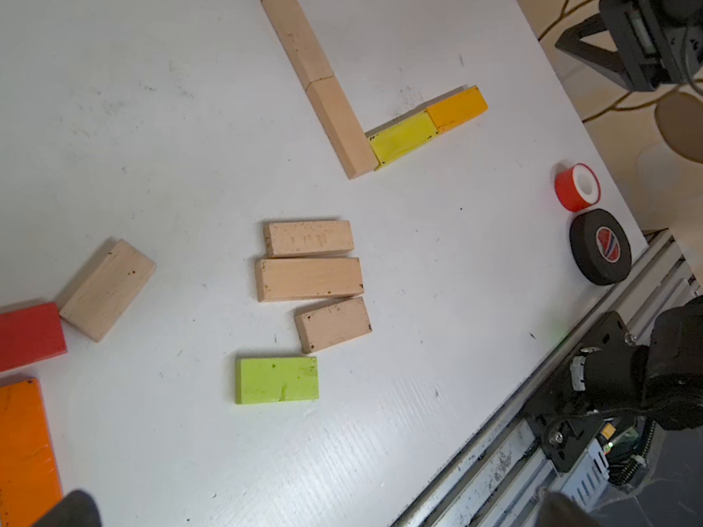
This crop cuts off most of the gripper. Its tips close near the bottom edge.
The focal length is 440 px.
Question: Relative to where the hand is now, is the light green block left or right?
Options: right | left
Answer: left

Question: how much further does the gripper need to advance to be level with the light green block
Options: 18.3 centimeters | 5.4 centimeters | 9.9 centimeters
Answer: 18.3 centimeters

